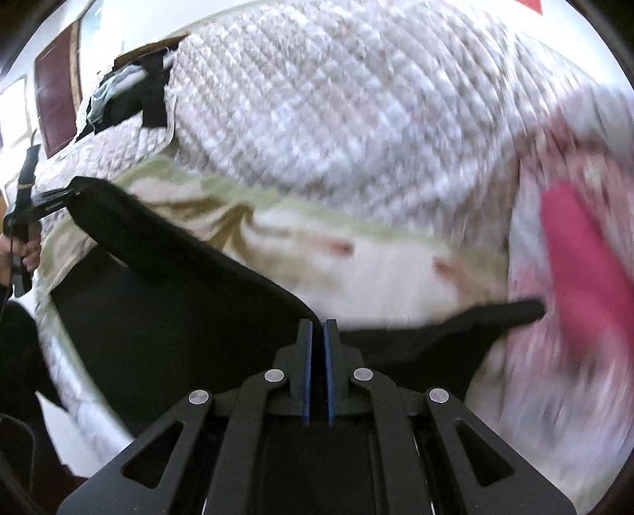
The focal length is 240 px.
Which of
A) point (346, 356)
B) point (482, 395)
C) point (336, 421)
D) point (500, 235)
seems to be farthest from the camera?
point (500, 235)

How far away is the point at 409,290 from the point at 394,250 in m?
0.094

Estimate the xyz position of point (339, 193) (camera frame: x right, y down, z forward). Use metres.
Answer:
(0.047, -0.140, 0.463)

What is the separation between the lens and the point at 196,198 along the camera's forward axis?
461 millimetres

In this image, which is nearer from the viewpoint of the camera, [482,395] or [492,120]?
[482,395]

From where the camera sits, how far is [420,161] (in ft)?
1.223

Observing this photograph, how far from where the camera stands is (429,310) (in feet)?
0.905

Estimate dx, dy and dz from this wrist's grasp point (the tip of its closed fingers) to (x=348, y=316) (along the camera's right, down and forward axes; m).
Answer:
(0.038, 0.024, 0.157)

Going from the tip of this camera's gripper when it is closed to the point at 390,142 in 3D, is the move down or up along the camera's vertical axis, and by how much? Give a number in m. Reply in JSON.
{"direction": "up", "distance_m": 0.242}

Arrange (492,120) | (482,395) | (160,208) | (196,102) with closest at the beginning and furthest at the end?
(482,395) → (492,120) → (160,208) → (196,102)

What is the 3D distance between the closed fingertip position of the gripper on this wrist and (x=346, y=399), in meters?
0.061

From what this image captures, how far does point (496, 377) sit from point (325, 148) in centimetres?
46.4

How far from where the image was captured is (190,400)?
0.062 meters

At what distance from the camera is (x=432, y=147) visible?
0.350 metres

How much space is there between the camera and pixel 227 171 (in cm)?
53.4

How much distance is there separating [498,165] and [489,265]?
6.89 inches

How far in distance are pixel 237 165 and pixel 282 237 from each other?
0.273 metres

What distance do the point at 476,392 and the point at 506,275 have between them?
9.14 inches

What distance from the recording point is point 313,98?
0.399m

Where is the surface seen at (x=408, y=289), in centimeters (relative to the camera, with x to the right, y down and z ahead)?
(12.0, 3.1, 29.8)

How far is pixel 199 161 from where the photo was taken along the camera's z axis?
56.0 cm

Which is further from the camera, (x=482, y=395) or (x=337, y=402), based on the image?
(x=482, y=395)

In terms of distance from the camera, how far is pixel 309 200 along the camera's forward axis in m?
0.471

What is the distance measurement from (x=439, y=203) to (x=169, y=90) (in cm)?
73.7

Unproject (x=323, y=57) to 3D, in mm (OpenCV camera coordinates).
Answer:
(16, -395, 338)

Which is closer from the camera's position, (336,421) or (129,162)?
(336,421)

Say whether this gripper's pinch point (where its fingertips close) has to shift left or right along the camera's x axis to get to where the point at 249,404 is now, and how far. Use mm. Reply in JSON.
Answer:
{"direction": "left", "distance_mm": 21}
